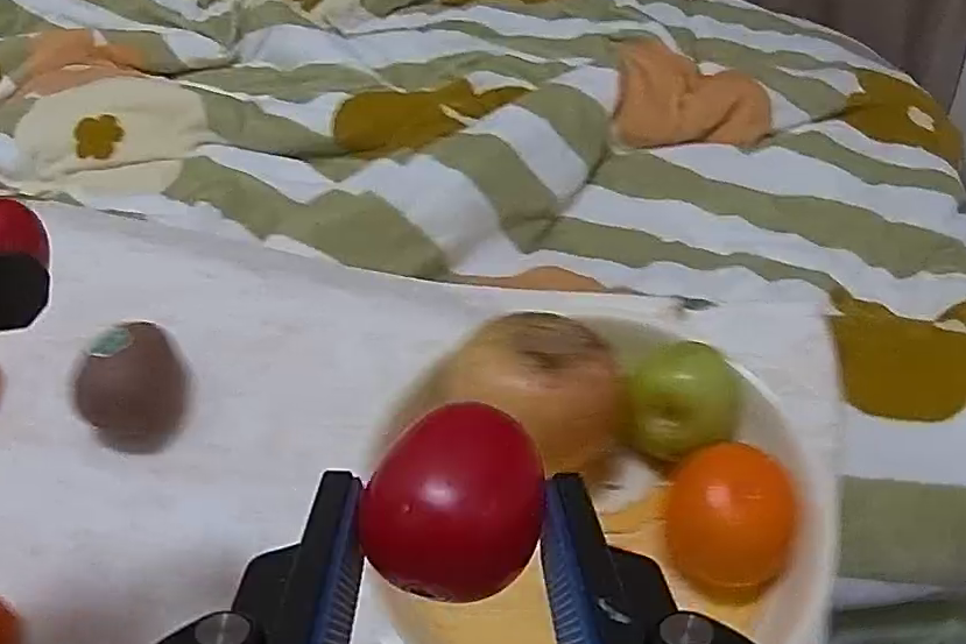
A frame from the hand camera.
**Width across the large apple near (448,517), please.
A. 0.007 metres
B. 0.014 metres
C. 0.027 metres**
C. 0.027 metres

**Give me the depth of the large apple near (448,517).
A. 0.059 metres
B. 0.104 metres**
B. 0.104 metres

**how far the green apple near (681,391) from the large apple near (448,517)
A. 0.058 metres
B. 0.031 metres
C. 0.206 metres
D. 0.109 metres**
C. 0.206 metres

